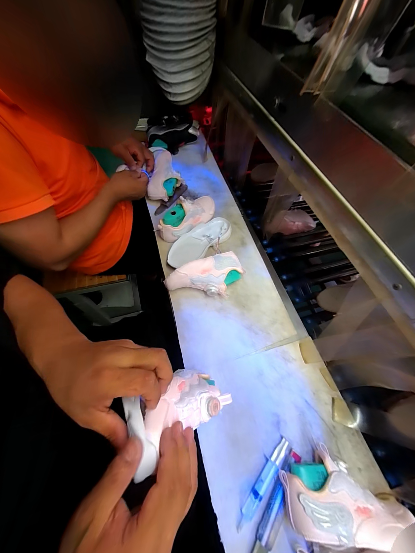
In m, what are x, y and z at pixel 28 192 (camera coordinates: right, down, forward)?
(-0.313, -0.148, 0.343)

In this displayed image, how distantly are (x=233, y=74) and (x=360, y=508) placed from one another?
3.022ft

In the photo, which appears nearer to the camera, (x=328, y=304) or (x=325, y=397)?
(x=325, y=397)

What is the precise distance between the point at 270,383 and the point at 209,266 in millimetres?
274

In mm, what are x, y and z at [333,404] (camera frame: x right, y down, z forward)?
(252, 257, 392)

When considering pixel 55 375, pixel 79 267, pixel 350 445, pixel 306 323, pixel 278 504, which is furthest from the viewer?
pixel 79 267

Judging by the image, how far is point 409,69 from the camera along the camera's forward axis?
0.383m

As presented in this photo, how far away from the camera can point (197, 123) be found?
32.81 inches

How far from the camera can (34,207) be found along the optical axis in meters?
0.353

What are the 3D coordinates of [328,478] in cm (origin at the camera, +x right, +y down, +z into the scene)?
(18.4, 30.7, 29.7)

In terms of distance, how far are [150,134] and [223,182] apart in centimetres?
32.7

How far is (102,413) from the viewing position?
216 millimetres

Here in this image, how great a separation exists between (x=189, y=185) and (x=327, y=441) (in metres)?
0.762

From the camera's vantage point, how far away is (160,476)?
180 millimetres

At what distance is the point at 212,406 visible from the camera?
281 millimetres

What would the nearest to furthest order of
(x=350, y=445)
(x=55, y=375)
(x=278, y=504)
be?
1. (x=55, y=375)
2. (x=278, y=504)
3. (x=350, y=445)

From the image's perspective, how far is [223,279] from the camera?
0.457m

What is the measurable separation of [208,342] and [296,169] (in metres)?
0.414

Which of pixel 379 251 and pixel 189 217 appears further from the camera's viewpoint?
pixel 189 217

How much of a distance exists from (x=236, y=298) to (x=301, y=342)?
0.174 meters

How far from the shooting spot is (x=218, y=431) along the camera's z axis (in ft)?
1.157

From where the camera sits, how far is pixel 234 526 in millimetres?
296

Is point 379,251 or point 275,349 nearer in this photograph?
point 379,251
